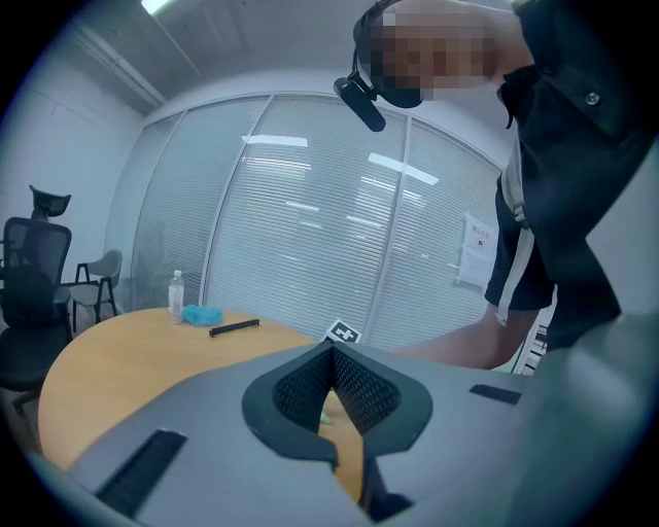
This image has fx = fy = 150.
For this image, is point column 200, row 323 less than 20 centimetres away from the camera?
no
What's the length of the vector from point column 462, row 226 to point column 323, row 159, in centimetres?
~104.0 centimetres
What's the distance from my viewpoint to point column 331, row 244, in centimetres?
~87.1 centimetres
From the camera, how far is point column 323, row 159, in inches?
~34.2 inches
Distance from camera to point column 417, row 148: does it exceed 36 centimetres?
yes
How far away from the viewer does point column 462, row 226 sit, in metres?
~0.863 metres
